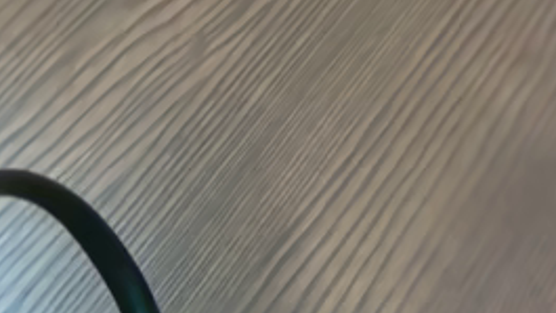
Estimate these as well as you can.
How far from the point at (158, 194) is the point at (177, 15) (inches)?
4.5 inches
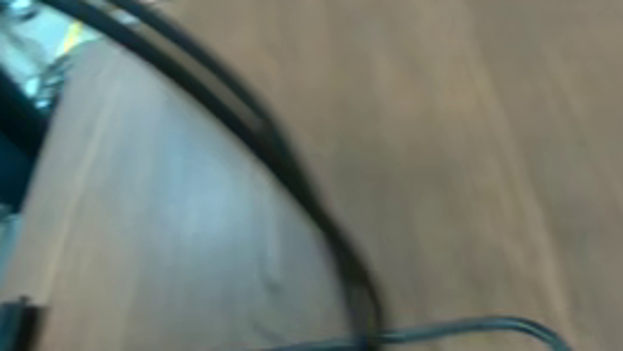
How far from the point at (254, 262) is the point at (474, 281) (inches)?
6.0 inches
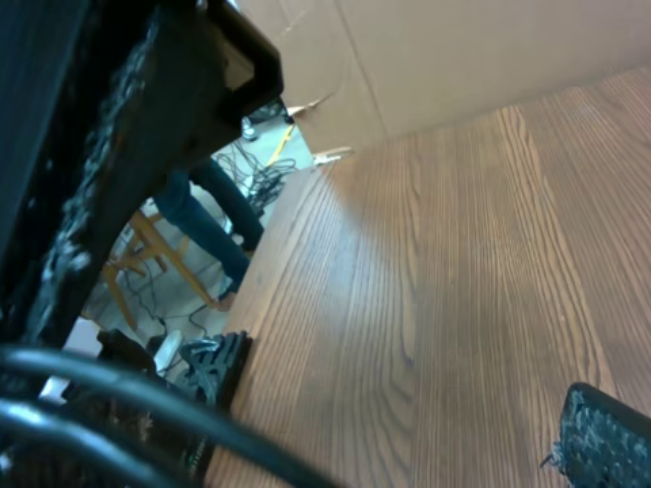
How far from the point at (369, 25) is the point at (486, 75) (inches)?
7.8 inches
